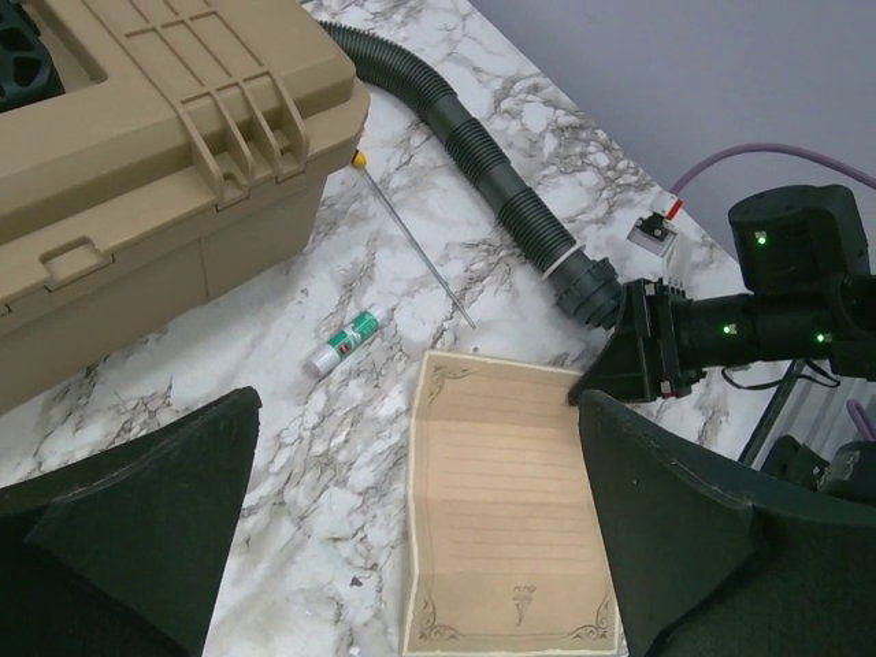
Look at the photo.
Ignoring sideways offset, the tube at (585, 284) is ahead of the fingertips along the gripper's pointing direction by 286 mm.
From the fingertips, the distance to the paper at (509, 575) comes to 351 mm.
For the fingertips to be even with the glue stick at (363, 327), the arm must advance 224 mm.
To center on the tube at (585, 284), the arm must translate right.
Measured sideways from the fingers, the position of the glue stick at (363, 327) is 62 mm left.
